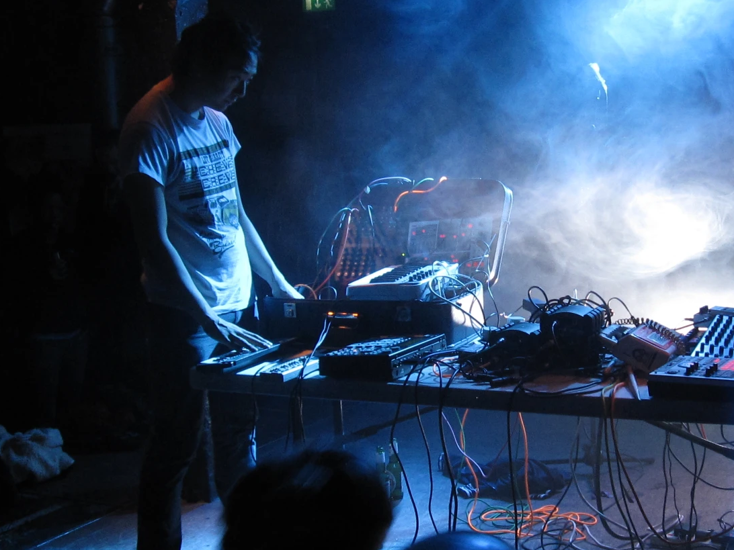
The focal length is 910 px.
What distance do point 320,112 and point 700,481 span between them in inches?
170

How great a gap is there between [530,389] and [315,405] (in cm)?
333

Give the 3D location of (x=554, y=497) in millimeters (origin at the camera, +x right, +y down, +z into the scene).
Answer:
(988, 1180, 4704)

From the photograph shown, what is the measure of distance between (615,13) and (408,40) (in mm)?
1705

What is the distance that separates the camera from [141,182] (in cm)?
338

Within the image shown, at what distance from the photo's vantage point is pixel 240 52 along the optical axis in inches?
133

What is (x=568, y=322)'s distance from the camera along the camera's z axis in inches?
117

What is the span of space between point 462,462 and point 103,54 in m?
3.73

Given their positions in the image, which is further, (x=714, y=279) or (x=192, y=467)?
(x=714, y=279)

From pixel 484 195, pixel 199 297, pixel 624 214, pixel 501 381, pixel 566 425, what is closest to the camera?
pixel 501 381

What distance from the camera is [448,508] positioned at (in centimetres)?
465

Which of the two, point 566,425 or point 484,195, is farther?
point 566,425

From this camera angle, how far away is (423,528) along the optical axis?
444 centimetres

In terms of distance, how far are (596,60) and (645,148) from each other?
2.70 feet

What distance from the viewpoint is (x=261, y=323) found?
3740mm

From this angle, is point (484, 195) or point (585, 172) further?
point (585, 172)

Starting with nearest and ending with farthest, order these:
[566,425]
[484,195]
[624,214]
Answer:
[484,195] < [566,425] < [624,214]

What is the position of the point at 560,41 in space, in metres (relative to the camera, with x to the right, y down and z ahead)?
(1.59, -1.91, 7.37)

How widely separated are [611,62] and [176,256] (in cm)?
505

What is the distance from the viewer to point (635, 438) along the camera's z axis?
5721 millimetres

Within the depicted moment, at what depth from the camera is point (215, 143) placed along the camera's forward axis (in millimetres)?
3679

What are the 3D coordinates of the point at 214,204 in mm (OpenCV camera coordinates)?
(-574, -268, 3629)

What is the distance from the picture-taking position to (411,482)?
509 cm
